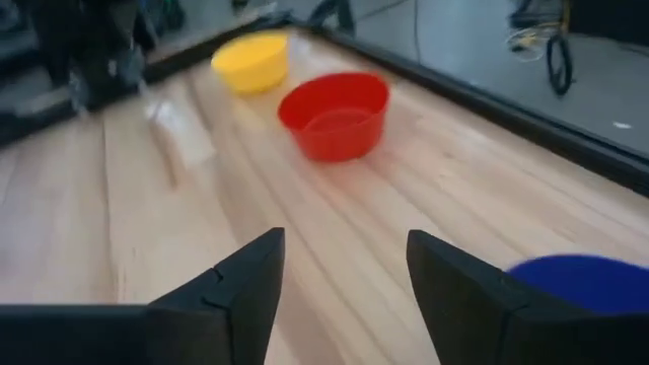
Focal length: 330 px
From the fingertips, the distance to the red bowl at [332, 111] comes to 0.302 m.
